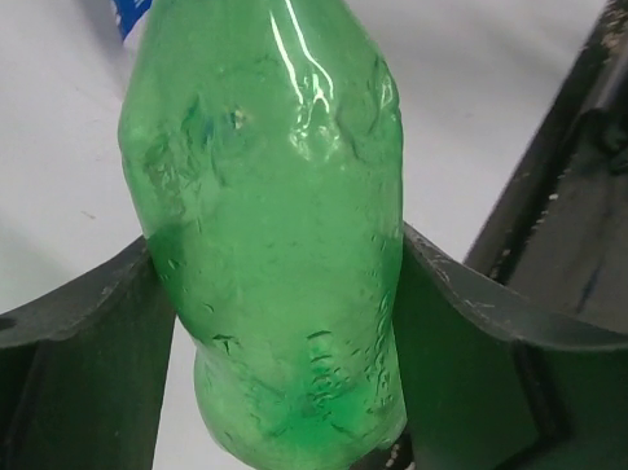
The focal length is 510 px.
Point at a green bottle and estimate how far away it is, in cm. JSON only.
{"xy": [263, 132], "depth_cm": 9.2}
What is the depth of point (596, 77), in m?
0.456
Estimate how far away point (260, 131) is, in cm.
9.2
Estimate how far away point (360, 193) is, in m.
0.102
